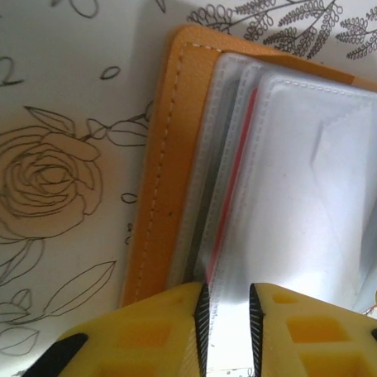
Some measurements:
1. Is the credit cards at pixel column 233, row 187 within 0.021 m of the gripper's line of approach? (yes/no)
no
